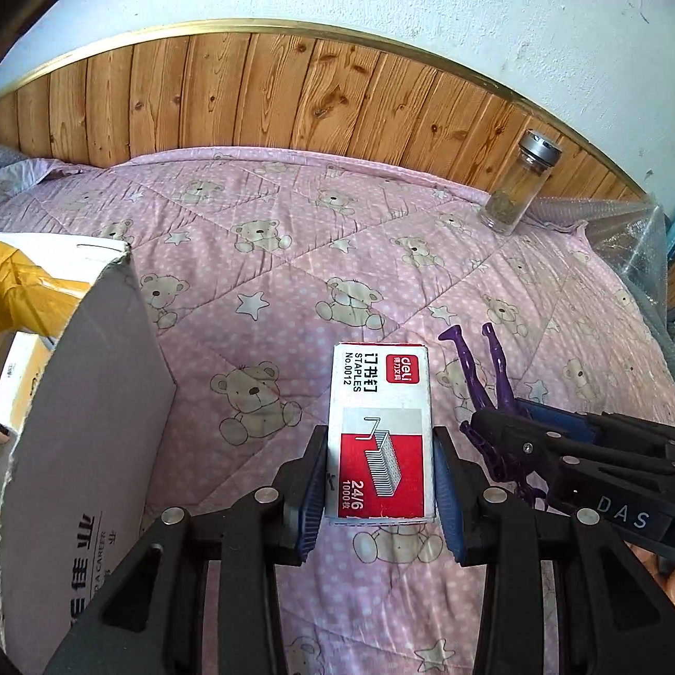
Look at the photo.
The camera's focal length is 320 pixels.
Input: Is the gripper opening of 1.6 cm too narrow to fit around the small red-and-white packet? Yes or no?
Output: yes
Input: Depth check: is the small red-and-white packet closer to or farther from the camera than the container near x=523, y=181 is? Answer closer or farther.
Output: closer
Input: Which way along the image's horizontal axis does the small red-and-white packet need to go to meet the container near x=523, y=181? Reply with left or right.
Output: right
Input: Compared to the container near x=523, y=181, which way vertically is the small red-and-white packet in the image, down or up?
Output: down
